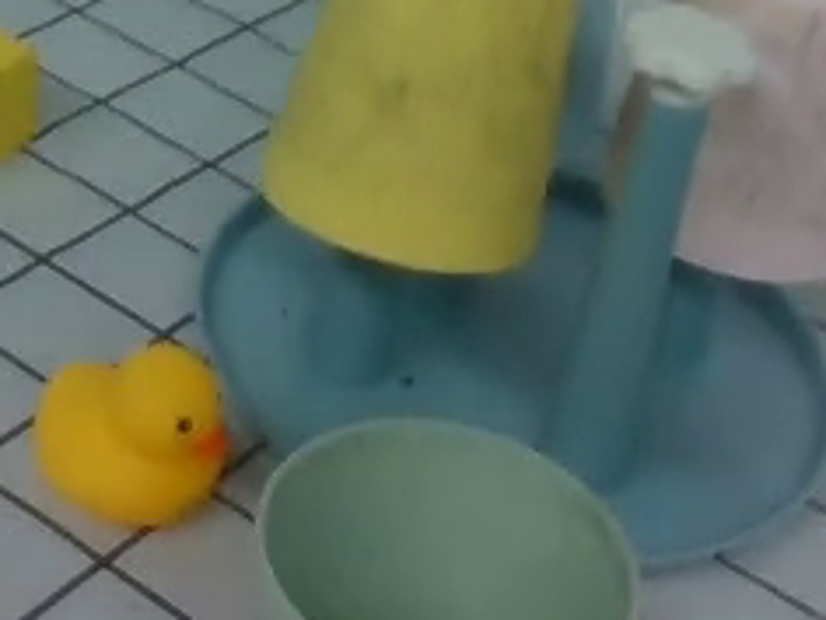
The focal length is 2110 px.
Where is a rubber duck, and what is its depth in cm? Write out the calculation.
Pixel: (134, 446)
Opposite edges: (41, 456), (220, 423)
Size in the image = √((220 − 41)² + (456 − 423)²) = 182 px
True size ≈ 4.4 cm
Depth = focal length × true size / size in the image = 2110 × 4.4 / 182 = 51.0 cm
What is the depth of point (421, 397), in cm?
54.8
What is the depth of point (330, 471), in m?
0.420
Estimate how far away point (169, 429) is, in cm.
49.0
